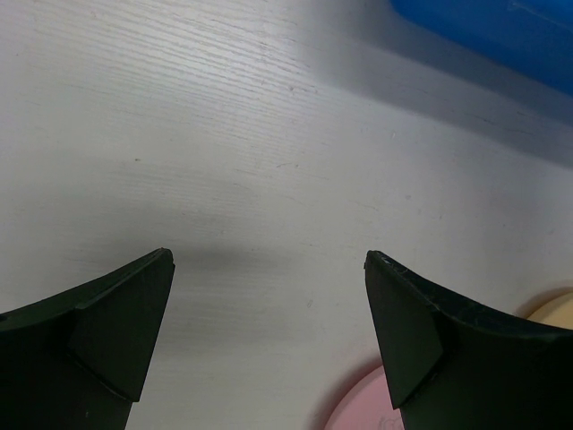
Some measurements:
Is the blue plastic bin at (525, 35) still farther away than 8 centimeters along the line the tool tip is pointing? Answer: Yes
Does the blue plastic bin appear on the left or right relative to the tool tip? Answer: Right
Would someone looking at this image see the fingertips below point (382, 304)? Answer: No
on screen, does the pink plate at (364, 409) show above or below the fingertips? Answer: Below
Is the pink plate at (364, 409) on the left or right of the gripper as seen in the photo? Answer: Right
